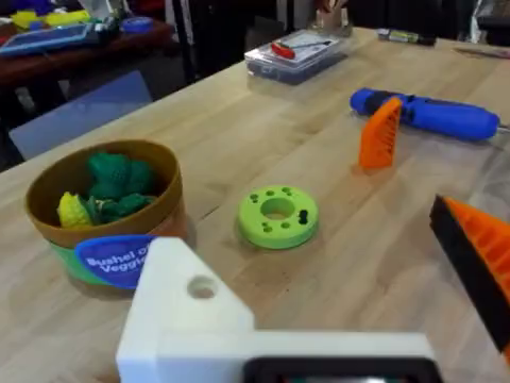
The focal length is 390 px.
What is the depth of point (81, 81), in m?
3.243
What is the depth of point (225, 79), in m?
0.787
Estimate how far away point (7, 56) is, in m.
1.364
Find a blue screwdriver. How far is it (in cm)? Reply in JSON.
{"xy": [463, 121], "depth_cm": 51.9}
